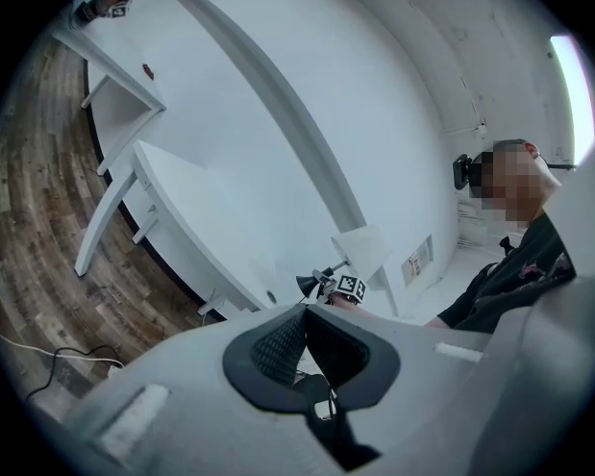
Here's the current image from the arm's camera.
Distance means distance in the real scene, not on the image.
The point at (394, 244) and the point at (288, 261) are 925 mm apart.
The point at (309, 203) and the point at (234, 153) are 599 mm apart.
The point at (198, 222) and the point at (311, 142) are 875 mm apart.
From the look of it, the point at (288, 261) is 1075 mm from the camera.
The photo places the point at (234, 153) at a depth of 799 mm.
